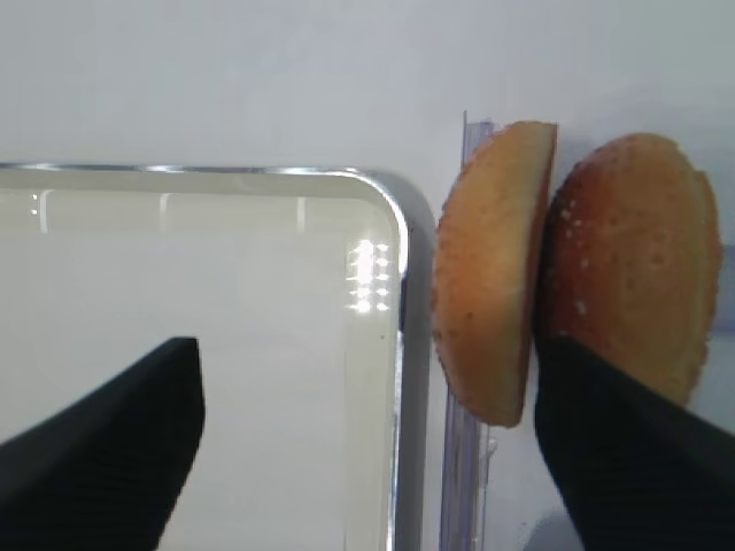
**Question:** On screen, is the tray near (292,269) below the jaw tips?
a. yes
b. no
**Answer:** b.

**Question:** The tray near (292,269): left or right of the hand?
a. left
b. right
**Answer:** a.

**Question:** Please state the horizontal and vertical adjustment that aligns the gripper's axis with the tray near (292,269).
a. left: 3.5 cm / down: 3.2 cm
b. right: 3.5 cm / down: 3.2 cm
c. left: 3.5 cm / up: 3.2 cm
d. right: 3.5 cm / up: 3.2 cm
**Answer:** a.

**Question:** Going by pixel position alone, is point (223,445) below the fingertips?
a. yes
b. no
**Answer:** a.

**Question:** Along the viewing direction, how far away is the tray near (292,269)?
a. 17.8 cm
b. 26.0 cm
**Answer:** b.

